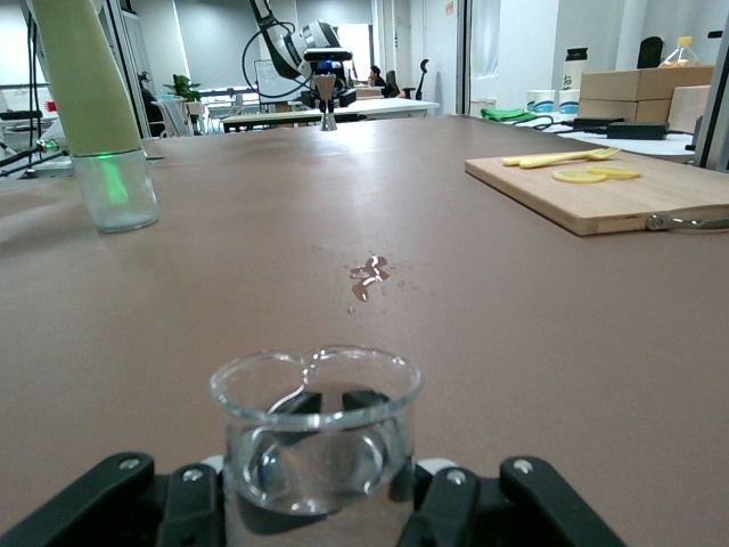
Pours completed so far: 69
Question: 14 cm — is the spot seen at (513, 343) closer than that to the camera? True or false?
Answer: False

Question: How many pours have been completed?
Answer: 69 pours

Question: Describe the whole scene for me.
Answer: A black gripper holds a clear beaker of liquid over a brown table with a small puddle on it. A wooden board with yellow utensils and yellow slices sits on the right, and a pale green and clear cylindrical object stands on the left. Behind the table is a bright workspace with a robot arm, cardboard boxes, desks and people.

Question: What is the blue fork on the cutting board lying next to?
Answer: The fork is yellow, not blue; it's by yellow slices.

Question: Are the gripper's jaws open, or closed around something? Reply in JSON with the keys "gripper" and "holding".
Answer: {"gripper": "closed", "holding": "clear glass beaker"}

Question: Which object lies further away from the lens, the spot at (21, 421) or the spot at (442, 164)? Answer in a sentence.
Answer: That's the spot at (442, 164).

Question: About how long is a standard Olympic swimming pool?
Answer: An Olympic swimming pool is 50 metres long.

